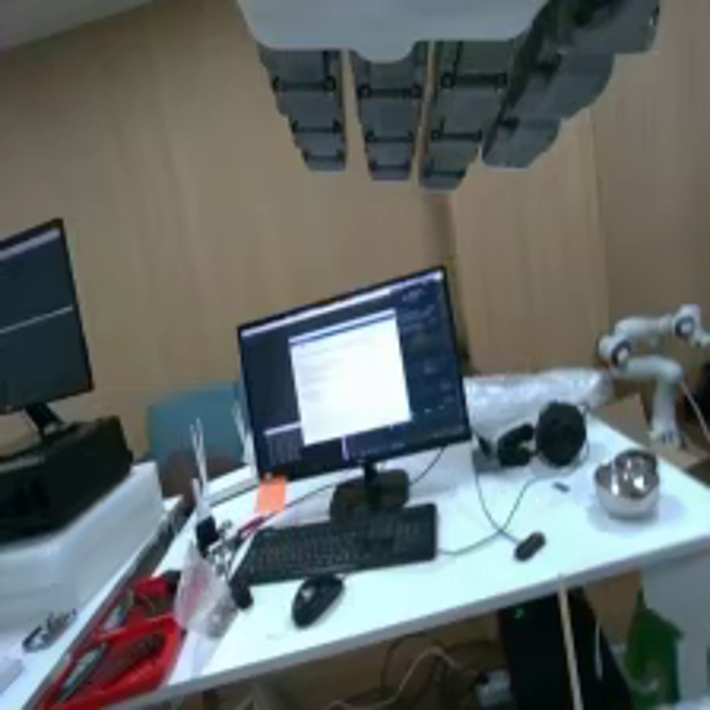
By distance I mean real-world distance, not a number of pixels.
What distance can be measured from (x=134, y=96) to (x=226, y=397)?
4.778 ft

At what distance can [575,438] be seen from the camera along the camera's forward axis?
3.239 ft

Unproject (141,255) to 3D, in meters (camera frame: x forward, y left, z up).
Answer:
(2.652, 1.341, 0.455)

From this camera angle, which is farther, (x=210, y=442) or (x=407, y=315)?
(x=210, y=442)

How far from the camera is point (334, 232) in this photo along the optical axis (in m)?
2.702

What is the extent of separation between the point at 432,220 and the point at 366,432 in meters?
1.852

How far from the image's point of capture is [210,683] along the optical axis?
0.724 metres

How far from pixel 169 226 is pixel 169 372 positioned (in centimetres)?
68.0

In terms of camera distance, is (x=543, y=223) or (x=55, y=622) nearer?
(x=55, y=622)

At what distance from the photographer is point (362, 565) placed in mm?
862

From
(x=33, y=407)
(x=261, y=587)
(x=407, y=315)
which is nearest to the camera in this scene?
(x=261, y=587)

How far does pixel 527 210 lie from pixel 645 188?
2.725ft

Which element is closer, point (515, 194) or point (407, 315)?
point (407, 315)

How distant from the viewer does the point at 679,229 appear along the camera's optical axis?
8.973 ft

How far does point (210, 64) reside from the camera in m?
2.564

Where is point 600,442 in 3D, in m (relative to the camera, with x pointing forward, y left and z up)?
(1.046, -0.584, -0.162)

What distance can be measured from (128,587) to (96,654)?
0.950 feet

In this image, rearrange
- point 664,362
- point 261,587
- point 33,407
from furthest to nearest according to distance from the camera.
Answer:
1. point 664,362
2. point 33,407
3. point 261,587

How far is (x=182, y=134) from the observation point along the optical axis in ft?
8.522

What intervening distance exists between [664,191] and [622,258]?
0.389 m

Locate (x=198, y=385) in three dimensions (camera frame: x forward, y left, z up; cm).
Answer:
(273.8, 101.9, -15.1)

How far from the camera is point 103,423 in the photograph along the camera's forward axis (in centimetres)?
117.1

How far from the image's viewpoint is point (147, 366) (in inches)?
106.68
